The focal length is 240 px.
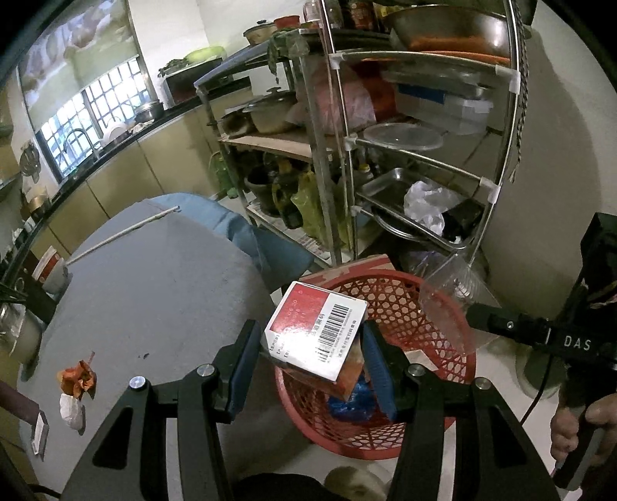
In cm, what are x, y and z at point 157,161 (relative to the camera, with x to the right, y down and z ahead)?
(-95.3, -66.8, 119.7)

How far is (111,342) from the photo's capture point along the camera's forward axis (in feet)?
0.84

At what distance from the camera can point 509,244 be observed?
553 millimetres

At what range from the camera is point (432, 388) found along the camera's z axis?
6.5cm

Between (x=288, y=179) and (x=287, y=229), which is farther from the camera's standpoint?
(x=287, y=229)

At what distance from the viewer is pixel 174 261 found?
0.34m

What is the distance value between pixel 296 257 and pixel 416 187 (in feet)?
1.15

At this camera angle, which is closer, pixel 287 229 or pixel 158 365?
pixel 158 365

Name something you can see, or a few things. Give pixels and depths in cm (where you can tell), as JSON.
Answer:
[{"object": "metal shelf rack", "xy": [407, 151], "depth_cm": 36.5}, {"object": "red mesh basket", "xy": [405, 305]}, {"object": "white scrap", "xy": [71, 411]}, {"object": "orange scrap", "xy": [77, 380]}, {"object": "barcode", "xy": [333, 331], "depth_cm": 11.5}, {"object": "long white stick", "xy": [139, 225], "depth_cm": 45.4}]

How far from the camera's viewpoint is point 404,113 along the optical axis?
522mm

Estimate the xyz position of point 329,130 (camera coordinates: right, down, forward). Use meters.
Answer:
(0.049, -0.297, 0.461)

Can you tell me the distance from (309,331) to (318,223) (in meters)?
0.65

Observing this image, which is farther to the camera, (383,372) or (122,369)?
(122,369)

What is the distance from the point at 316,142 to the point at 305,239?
47.2 cm

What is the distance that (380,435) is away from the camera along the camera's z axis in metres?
0.21

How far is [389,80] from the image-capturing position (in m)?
0.43

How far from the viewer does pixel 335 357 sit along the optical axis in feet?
0.35

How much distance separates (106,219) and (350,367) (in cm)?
171.3
